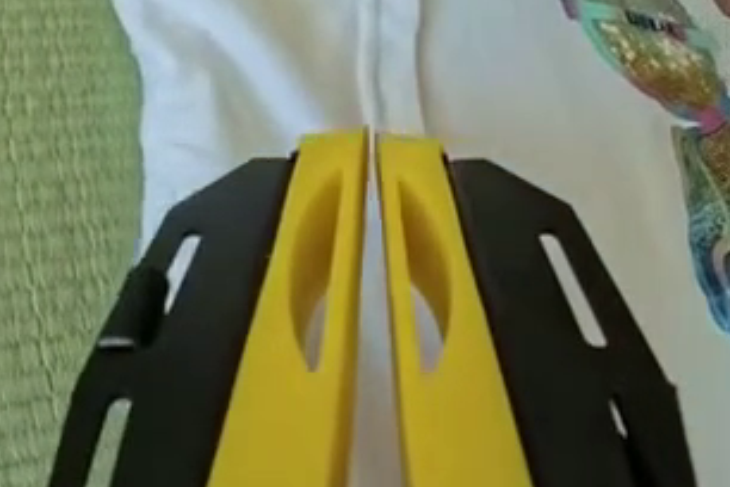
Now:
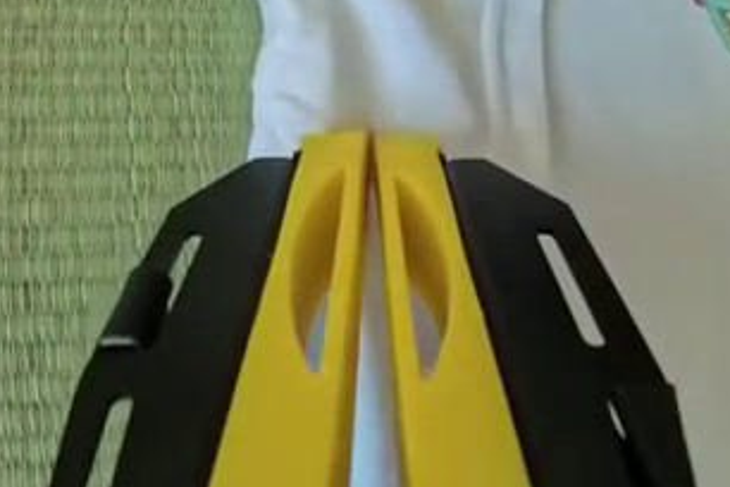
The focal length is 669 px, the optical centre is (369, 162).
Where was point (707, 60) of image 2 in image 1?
[583, 72]
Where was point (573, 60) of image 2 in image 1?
[447, 87]
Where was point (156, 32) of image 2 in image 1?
[36, 100]
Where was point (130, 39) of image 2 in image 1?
[12, 110]
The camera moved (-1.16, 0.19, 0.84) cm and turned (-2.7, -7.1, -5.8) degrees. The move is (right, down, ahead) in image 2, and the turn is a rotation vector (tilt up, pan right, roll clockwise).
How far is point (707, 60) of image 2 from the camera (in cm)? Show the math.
In image 1: (583, 72)
Lens distortion: too large to triangulate
Depth by eye ≈ 27.9 cm
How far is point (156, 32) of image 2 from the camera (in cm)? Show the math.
In image 1: (36, 100)
Lens distortion: too large to triangulate
Depth by eye ≈ 19.7 cm
